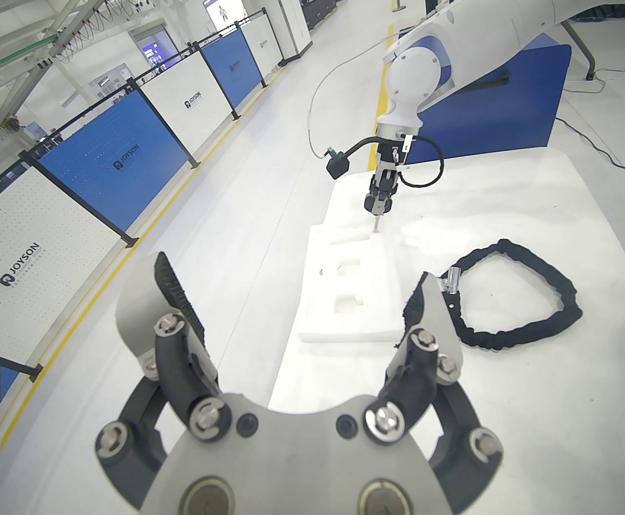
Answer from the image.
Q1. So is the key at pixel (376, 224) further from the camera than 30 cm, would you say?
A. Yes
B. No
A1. A

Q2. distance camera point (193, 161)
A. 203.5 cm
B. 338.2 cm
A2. B

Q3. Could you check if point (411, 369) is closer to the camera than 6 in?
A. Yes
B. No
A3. A

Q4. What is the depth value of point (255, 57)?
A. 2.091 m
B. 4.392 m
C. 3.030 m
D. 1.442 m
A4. B

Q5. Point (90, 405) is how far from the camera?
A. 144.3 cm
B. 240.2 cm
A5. A

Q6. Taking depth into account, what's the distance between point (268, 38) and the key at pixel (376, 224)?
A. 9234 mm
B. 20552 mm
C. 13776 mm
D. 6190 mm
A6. D

